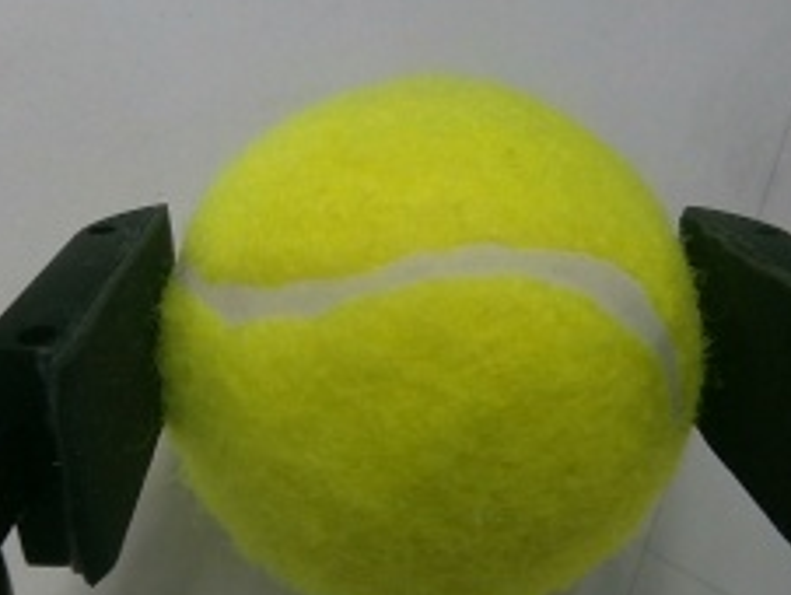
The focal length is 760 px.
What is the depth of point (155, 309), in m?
0.099
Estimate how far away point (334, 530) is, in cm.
8.4
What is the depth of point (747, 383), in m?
0.093
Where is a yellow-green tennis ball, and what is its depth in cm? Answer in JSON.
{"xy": [432, 369], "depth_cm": 7.8}
